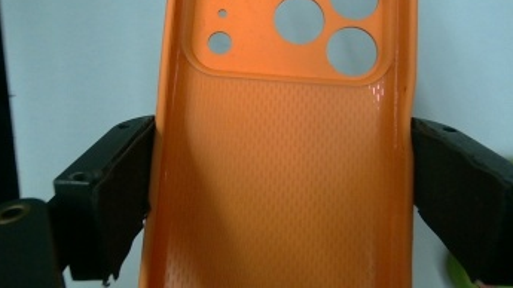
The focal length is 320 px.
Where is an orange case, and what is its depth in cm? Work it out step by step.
Pixel: (281, 187)
Edges: (158, 107), (410, 112)
Size in the image = sqrt((410 - 158)**2 + (112 - 107)**2) = 252 px
Real size ~ 6.7 cm
Distance = focal length * real size / size in the image = 320 * 6.7 / 252 = 8.5 cm
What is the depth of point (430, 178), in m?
0.08
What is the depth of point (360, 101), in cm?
9.0
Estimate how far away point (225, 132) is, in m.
0.09
